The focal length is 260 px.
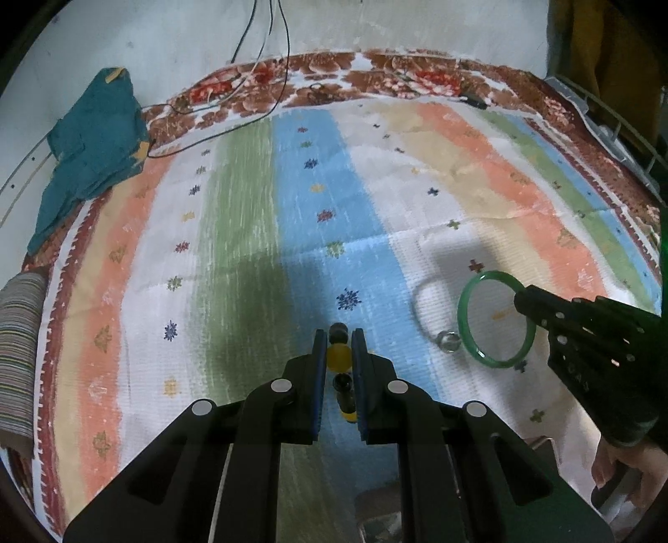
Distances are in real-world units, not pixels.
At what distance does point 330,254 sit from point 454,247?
0.450ft

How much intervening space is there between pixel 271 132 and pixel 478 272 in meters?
0.428

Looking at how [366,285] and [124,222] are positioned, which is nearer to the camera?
[366,285]

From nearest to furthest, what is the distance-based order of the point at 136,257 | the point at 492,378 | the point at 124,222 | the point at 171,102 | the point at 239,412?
the point at 239,412
the point at 492,378
the point at 136,257
the point at 124,222
the point at 171,102

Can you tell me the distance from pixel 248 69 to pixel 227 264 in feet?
2.360

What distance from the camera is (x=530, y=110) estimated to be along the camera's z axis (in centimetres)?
55.3

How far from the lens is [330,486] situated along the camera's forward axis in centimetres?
15.0

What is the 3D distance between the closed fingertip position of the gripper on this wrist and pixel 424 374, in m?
0.114

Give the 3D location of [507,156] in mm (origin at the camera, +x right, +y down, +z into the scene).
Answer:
(327, -232, 380)

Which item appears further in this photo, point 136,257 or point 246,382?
point 136,257

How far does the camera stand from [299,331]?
22.6cm

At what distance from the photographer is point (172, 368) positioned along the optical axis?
7.94 inches

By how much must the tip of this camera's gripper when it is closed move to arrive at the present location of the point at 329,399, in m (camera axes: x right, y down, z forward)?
(-0.007, 0.064, 0.058)

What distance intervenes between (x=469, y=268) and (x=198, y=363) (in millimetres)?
289

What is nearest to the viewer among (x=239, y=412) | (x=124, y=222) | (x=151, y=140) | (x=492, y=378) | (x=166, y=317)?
(x=239, y=412)

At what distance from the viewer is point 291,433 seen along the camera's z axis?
6.1 centimetres

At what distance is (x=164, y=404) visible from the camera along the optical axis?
18.1 cm

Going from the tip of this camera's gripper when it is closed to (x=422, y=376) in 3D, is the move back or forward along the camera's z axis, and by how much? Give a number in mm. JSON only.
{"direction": "forward", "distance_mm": 70}

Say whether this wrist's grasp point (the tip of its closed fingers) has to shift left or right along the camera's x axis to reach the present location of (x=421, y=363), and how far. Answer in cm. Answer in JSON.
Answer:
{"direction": "right", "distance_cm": 7.2}

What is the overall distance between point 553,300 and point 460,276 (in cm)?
11.6

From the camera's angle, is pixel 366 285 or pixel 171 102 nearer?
pixel 366 285

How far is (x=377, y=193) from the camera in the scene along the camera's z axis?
12.43 inches

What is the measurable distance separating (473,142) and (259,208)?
41.1 centimetres

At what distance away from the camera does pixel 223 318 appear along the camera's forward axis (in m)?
0.232

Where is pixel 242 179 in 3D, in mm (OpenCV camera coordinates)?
(-144, -145, 349)

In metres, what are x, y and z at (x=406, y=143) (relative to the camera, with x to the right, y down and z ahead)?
(0.115, -0.225, 0.387)

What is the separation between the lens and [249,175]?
1.161 feet
